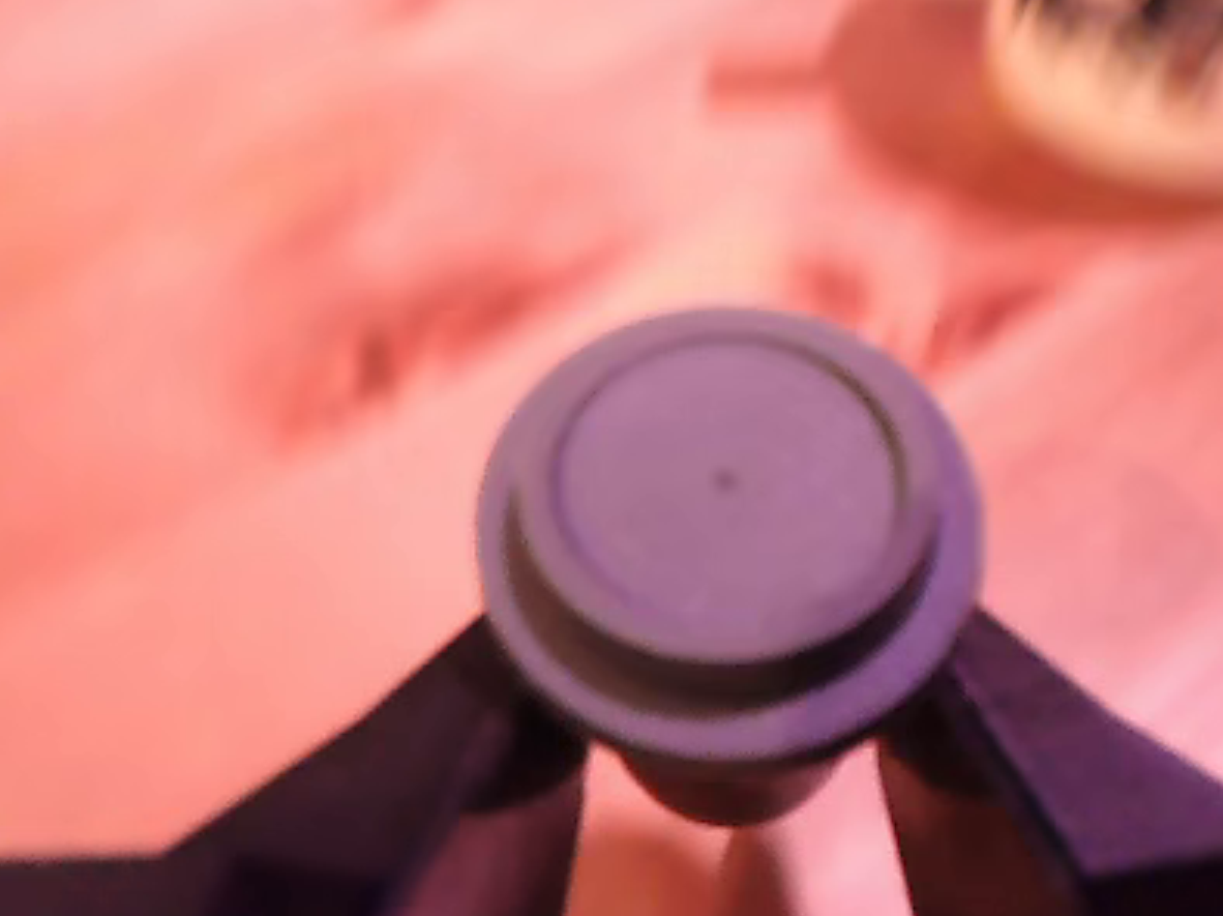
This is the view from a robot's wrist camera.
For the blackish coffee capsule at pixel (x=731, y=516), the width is 3.3 cm.
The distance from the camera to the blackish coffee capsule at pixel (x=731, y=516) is 9.1 cm.
